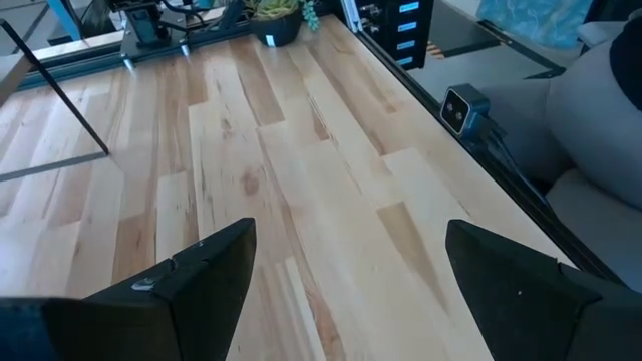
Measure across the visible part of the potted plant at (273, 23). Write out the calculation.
Physical size: about 13.0 cm
Edges: (250, 23), (318, 23)
Size in the image = 318 - 250 = 68 px
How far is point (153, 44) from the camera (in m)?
0.623
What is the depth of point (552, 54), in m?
2.344
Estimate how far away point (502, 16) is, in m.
2.572
